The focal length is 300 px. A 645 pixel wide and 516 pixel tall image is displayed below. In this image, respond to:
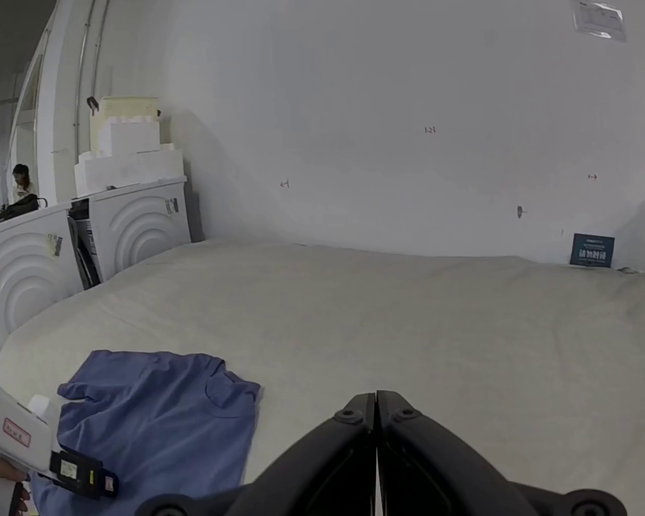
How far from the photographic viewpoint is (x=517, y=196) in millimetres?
876

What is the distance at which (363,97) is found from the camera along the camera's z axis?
1047mm

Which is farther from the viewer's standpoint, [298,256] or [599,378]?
[298,256]

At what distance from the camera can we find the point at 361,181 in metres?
1.15

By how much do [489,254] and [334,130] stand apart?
0.79 meters

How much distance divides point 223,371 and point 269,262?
59.3cm

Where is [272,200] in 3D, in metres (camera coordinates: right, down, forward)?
(-0.242, -0.270, 1.387)

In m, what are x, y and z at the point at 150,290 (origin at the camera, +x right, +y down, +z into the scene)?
(-0.560, 0.097, 0.868)

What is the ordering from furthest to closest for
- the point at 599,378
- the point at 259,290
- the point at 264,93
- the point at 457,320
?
1. the point at 264,93
2. the point at 259,290
3. the point at 457,320
4. the point at 599,378

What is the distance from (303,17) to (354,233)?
39.91 inches

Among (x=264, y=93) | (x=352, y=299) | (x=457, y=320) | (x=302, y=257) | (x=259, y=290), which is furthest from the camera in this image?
(x=264, y=93)

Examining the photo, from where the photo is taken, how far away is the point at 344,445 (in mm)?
70

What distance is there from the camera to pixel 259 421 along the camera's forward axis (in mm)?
377

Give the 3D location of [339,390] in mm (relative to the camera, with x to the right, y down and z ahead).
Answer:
(20, 200, 423)

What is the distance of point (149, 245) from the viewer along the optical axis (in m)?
1.33

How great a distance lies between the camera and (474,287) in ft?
2.33

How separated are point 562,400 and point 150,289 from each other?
3.537 ft

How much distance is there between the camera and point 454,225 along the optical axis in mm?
1018

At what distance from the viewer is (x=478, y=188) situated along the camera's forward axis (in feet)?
3.08

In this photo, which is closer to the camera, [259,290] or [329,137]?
[259,290]

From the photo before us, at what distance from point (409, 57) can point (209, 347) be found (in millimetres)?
1125

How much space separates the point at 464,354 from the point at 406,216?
0.73m

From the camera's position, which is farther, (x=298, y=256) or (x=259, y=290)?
(x=298, y=256)
